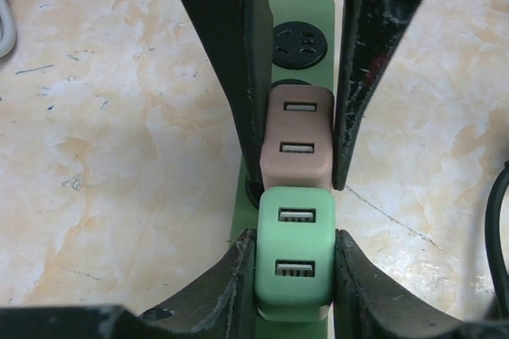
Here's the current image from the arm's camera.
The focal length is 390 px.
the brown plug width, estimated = 0.024m
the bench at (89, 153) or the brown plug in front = The brown plug
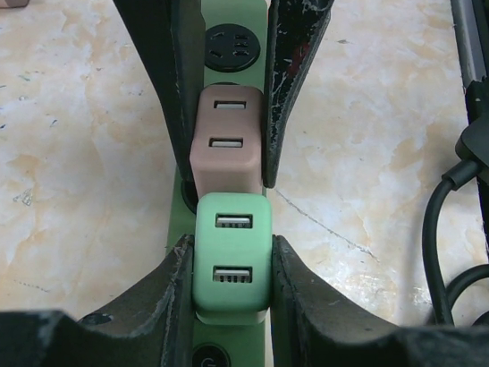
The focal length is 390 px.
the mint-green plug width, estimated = 0.025m
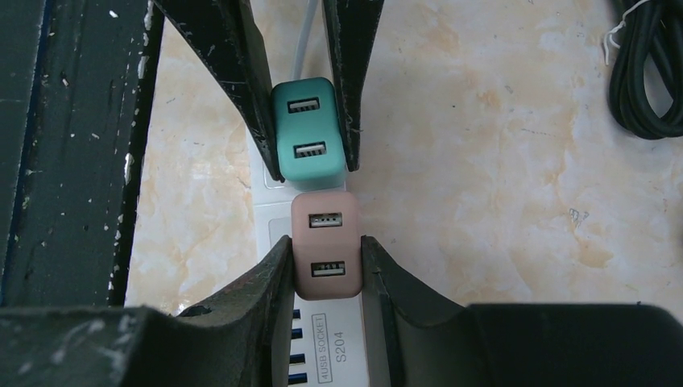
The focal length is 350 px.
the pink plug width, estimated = 0.025m
